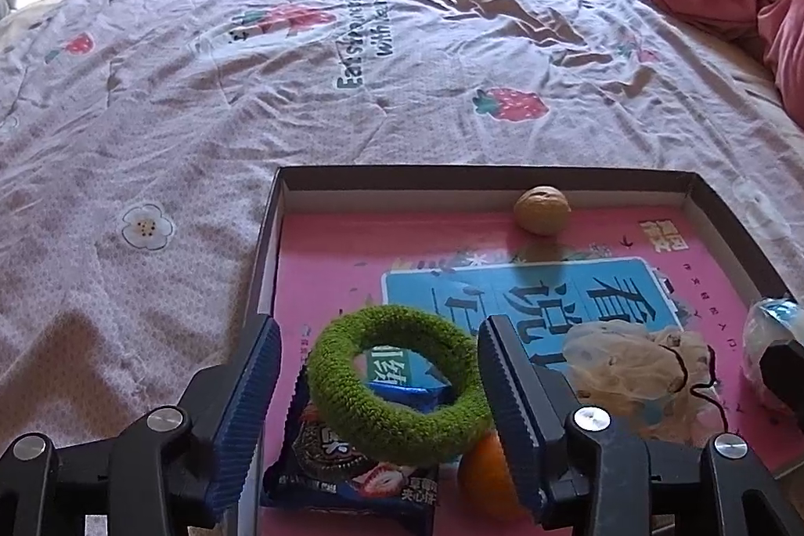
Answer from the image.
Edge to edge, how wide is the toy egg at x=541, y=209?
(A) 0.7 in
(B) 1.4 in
(B) 1.4 in
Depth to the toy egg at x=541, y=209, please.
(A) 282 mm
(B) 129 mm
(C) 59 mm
(A) 282 mm
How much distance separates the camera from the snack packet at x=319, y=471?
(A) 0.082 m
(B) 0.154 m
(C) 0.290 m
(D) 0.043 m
(B) 0.154 m
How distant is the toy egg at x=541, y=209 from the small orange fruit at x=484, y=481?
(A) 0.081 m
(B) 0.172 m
(B) 0.172 m
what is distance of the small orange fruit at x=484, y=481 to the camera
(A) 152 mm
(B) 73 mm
(A) 152 mm
